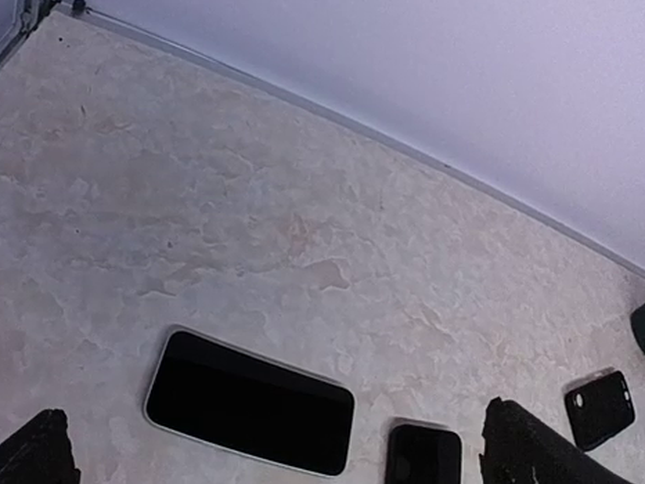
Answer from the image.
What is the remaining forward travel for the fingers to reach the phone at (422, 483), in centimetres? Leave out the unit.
12.9

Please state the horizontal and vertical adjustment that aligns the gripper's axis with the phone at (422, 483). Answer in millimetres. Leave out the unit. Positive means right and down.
(+116, +253)

